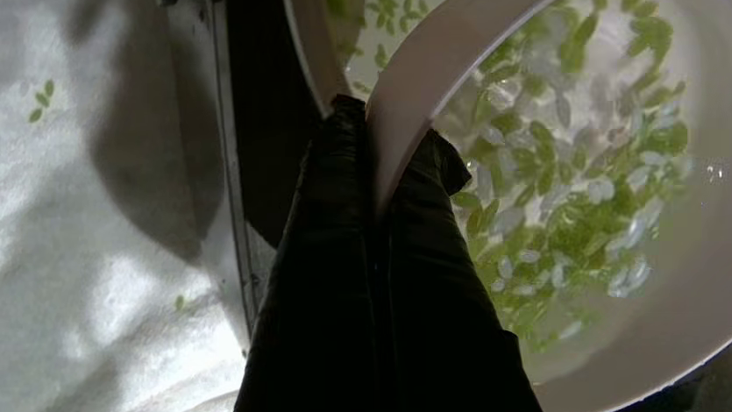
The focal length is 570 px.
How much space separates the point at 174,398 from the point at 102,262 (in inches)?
3.91

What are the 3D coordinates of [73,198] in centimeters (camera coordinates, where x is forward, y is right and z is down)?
(29.1, -15.3, -0.4)

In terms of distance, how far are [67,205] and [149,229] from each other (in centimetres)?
4.6

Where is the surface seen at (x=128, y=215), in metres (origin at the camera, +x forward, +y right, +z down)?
(0.308, -0.130, 0.005)

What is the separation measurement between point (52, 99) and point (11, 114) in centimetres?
2.0

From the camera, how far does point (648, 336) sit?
0.630ft

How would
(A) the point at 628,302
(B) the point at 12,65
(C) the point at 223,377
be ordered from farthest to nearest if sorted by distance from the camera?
(C) the point at 223,377 → (B) the point at 12,65 → (A) the point at 628,302

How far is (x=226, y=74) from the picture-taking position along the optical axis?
146 mm

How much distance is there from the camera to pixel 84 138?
28.4 cm

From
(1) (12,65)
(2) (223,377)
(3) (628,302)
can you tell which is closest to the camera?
(3) (628,302)

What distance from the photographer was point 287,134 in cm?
15.5

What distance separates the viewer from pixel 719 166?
18.3 cm

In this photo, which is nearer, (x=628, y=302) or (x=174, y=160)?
(x=628, y=302)

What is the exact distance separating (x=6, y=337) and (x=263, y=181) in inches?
8.84

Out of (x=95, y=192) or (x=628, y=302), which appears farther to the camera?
(x=95, y=192)

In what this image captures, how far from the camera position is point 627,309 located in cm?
19.3

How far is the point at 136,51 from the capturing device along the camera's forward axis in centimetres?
28.1

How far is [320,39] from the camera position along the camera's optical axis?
148mm

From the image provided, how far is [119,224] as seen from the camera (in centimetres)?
30.7

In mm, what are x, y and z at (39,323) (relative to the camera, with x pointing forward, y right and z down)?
(302, -177, 64)

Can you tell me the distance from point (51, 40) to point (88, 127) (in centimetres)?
4.6

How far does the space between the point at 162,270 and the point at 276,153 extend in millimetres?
201

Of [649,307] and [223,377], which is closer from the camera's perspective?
[649,307]
